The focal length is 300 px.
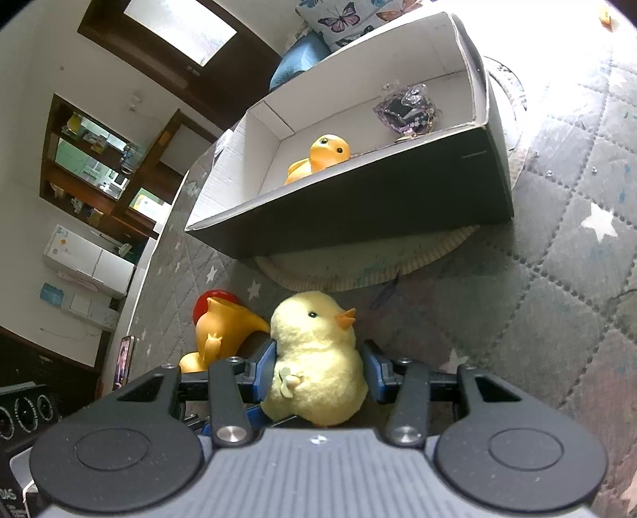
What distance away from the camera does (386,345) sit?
16.9 cm

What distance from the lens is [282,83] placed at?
1094 mm

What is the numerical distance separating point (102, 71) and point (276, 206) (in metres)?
2.81

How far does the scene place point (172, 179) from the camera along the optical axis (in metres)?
2.72

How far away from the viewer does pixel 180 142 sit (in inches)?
92.34

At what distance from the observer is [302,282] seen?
9.42 inches

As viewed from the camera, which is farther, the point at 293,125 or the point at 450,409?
the point at 293,125

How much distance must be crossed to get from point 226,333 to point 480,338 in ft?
0.58

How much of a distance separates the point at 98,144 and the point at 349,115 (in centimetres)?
358.1

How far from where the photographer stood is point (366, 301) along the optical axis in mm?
191

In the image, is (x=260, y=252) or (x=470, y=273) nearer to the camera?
(x=470, y=273)

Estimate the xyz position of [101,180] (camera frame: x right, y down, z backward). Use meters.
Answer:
(-3.354, -1.470, -3.513)

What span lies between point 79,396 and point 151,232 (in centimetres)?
306.5

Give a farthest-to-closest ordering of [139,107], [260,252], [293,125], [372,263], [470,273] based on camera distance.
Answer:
[139,107] > [293,125] > [260,252] > [372,263] > [470,273]

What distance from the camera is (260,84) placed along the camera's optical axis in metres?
1.98

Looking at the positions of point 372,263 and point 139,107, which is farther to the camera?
point 139,107

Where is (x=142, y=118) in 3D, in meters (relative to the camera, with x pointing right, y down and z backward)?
(-1.593, -1.425, -2.064)

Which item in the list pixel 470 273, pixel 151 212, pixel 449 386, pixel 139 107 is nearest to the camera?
pixel 449 386

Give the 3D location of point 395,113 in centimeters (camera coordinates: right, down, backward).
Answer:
(6.0, -12.5, -19.9)

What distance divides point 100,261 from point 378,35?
444.1 cm

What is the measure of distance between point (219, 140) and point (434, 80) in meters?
0.51

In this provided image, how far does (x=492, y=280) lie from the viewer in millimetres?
141

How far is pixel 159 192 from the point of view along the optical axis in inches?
110.13
